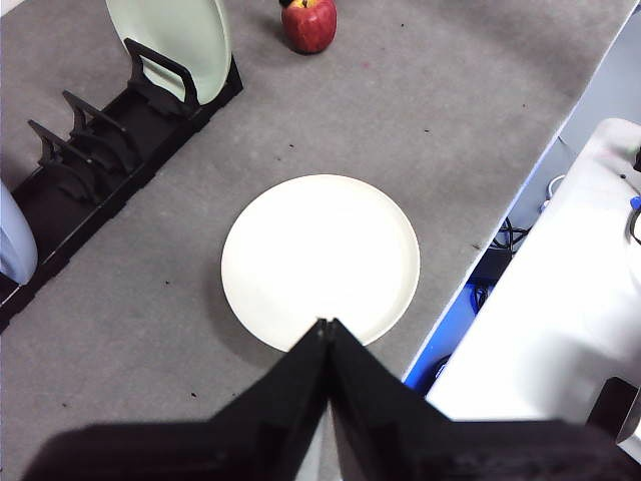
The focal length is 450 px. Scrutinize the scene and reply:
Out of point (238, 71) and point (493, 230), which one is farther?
point (238, 71)

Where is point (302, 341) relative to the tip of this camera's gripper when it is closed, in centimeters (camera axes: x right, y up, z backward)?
(-0.7, 0.5, 1.0)

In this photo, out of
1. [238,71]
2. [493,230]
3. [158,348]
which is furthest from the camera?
[238,71]

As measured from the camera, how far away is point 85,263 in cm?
50.4

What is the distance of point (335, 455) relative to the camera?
0.403 m

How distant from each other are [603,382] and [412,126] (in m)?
0.336

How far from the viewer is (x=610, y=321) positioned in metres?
0.434

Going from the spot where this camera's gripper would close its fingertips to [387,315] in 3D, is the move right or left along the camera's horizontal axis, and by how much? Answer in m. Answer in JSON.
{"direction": "right", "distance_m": 0.056}

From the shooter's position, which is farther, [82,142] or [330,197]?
[82,142]

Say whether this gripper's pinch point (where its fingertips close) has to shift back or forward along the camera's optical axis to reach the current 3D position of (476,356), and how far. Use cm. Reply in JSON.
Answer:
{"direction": "forward", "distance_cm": 30.6}

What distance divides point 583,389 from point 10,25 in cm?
90.0

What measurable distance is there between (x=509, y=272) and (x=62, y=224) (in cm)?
49.2

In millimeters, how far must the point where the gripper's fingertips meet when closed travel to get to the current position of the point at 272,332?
330

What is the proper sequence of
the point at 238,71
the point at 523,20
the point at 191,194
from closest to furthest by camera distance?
the point at 191,194, the point at 238,71, the point at 523,20

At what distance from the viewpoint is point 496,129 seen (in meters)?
0.545

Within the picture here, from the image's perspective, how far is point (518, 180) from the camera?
51.2 centimetres

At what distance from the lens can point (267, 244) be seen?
0.488 meters

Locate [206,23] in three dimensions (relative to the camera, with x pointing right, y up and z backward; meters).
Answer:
(-0.133, 0.239, -0.501)

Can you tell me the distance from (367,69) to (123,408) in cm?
48.4

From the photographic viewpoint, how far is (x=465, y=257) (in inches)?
18.72

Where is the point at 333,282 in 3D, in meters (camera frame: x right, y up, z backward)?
(0.005, -0.042, -0.466)

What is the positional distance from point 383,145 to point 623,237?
0.273m

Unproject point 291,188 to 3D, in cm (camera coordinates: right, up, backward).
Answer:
(-4.0, 5.8, -50.6)

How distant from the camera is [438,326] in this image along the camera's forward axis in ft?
1.494

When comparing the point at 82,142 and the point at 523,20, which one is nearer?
the point at 82,142

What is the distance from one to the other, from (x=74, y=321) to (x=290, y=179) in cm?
27.1

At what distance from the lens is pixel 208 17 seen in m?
0.495
